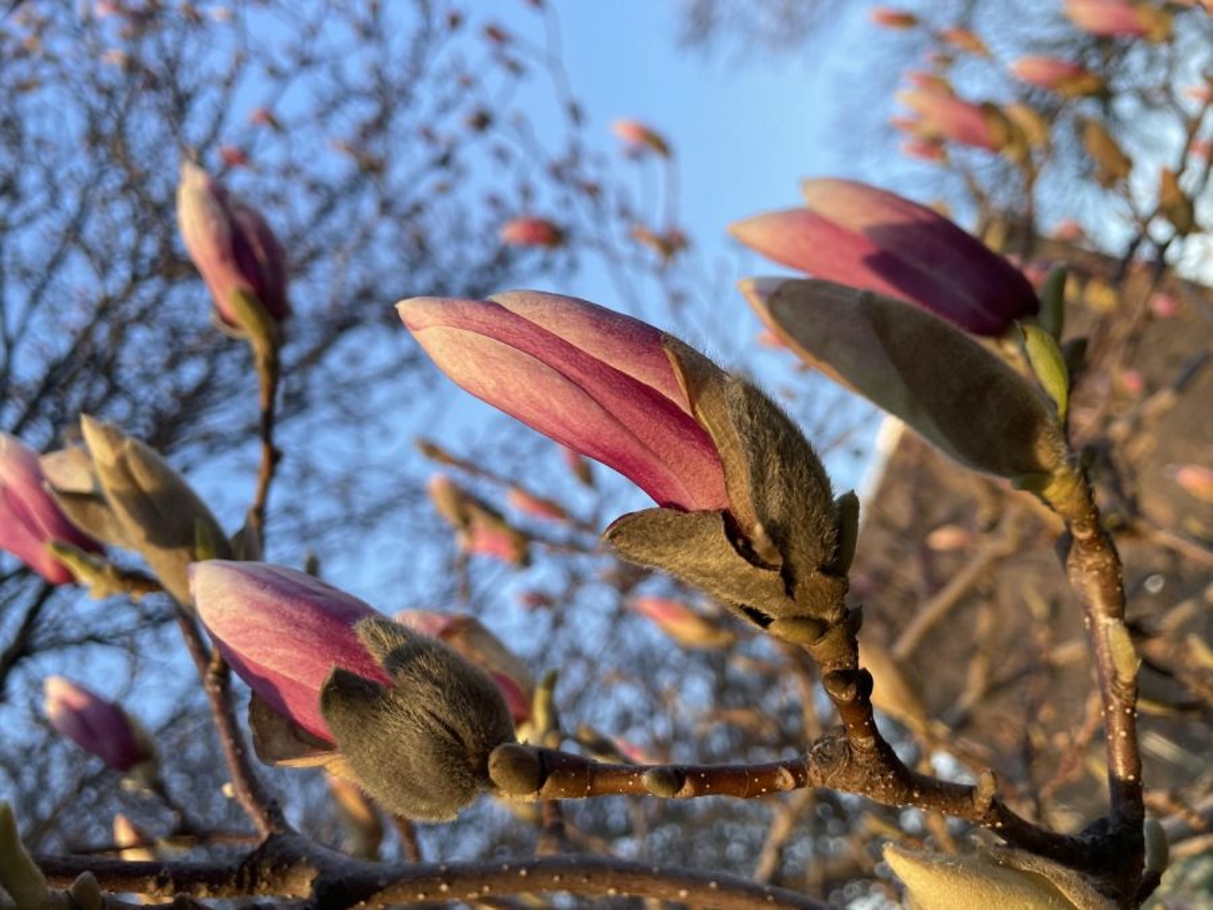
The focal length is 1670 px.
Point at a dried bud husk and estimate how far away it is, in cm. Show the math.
Position in the image: (917, 374)
Edge pixels: (750, 279), (1062, 457)
Apparent size = sqrt((1062 - 750)**2 + (457 - 279)**2) = 359 px
Physical size ~ 5.1 cm
Depth = focal length * physical size / apparent size = 1670 * 5.1 / 359 = 23.7 cm
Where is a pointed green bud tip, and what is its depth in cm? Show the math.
Position in the image: (1047, 366)
Edge pixels: (1029, 322), (1065, 418)
Apparent size = sqrt((1065 - 1029)**2 + (418 - 322)**2) = 103 px
Physical size ~ 1.6 cm
Depth = focal length * physical size / apparent size = 1670 * 1.6 / 103 = 25.9 cm
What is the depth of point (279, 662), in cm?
22.8
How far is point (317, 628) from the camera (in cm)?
22.7
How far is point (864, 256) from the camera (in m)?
0.285
